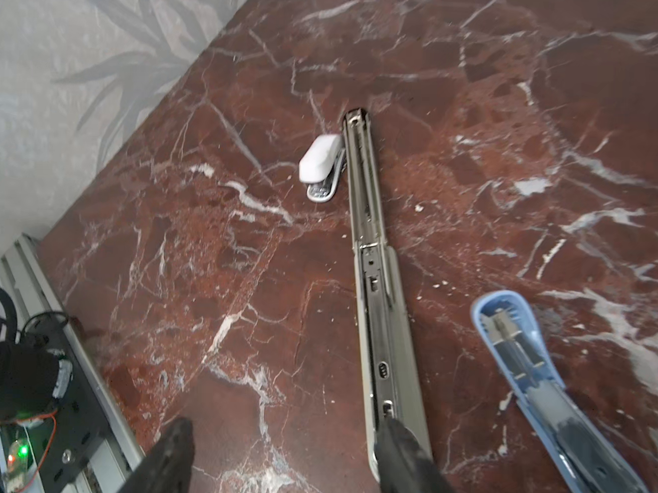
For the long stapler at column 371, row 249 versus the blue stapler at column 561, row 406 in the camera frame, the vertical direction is up.
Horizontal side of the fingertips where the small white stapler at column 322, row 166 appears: right
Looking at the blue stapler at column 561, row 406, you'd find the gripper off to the left in this shot.
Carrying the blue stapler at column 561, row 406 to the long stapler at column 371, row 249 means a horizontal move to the left in the frame.
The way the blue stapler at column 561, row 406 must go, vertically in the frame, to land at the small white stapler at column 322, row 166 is up.
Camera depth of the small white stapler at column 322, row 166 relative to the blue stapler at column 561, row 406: farther.
